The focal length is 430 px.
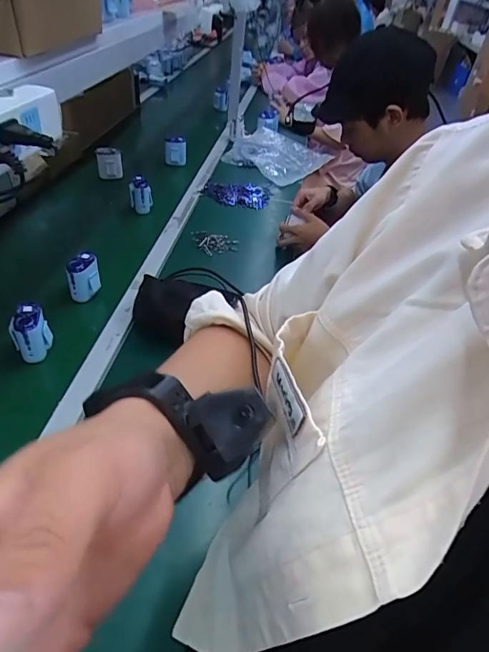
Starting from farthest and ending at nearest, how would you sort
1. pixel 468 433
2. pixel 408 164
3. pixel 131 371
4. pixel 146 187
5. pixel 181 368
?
pixel 146 187 → pixel 131 371 → pixel 181 368 → pixel 408 164 → pixel 468 433

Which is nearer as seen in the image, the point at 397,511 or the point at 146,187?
the point at 397,511

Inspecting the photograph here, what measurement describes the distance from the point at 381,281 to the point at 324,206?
0.996 meters

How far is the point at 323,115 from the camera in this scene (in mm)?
856

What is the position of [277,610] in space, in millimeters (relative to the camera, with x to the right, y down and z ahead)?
(15, 125, 187)

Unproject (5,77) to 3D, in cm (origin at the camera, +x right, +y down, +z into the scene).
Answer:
(-23.5, -24.4, 41.8)

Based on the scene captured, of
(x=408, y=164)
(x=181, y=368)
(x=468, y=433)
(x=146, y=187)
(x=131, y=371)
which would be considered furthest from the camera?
(x=146, y=187)

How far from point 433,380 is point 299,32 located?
7.512ft

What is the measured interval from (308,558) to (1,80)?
0.486 metres

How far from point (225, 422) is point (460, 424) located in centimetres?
9.3

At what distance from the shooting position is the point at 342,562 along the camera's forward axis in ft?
0.529

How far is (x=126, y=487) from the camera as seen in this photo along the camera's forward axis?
0.462 feet

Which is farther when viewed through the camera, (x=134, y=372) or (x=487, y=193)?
(x=134, y=372)

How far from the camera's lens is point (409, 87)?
0.828 meters

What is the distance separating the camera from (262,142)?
152.1 cm

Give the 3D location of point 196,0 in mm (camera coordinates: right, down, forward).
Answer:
(-110, -739, 966)

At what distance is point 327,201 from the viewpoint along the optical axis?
1151 millimetres

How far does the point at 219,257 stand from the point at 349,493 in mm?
922

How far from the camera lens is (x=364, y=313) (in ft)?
0.728

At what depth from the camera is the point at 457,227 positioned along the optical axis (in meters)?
0.200

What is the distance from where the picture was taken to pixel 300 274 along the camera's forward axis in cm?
29.4

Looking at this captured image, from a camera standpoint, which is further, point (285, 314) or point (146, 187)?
point (146, 187)

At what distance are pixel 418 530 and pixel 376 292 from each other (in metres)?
0.111
